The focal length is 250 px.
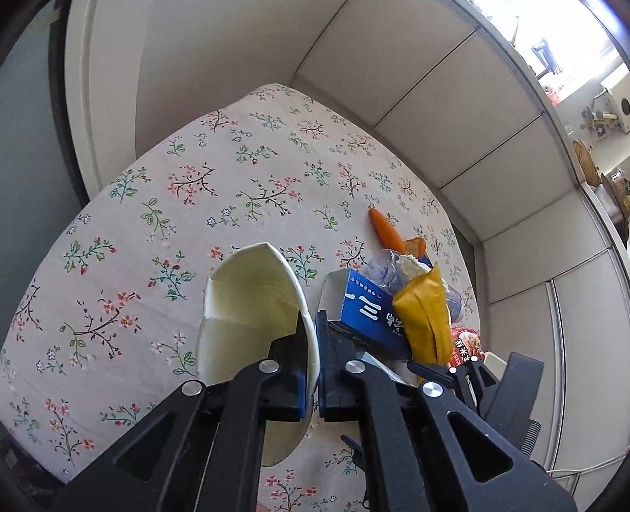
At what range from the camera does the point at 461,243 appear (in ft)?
3.516

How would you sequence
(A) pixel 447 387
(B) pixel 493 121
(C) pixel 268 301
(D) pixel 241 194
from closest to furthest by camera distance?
(C) pixel 268 301
(A) pixel 447 387
(D) pixel 241 194
(B) pixel 493 121

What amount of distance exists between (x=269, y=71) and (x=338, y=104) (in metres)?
0.351

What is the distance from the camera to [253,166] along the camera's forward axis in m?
0.267

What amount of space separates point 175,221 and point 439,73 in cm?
92.6

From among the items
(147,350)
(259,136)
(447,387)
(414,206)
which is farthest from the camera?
(414,206)

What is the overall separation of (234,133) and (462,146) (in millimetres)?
901

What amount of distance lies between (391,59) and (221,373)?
38.40 inches

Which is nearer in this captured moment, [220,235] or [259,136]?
[220,235]

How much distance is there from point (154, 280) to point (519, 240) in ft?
4.163

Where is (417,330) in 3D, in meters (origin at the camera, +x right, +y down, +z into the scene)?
(0.101, 0.073, 0.222)

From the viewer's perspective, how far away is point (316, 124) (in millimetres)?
362

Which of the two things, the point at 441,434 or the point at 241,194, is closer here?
the point at 441,434

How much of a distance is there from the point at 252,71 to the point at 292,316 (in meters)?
0.683

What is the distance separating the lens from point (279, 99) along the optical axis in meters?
0.355

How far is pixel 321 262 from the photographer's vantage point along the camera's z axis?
0.264 m

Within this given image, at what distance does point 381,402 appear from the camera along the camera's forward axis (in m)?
0.058

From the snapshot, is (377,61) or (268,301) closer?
(268,301)

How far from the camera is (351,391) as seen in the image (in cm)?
6.7

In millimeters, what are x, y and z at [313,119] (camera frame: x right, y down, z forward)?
(-2, -227, 366)

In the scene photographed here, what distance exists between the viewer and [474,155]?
785 mm

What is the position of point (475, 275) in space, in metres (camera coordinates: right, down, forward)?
(0.804, 0.096, 1.047)

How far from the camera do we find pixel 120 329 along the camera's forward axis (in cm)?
13.9
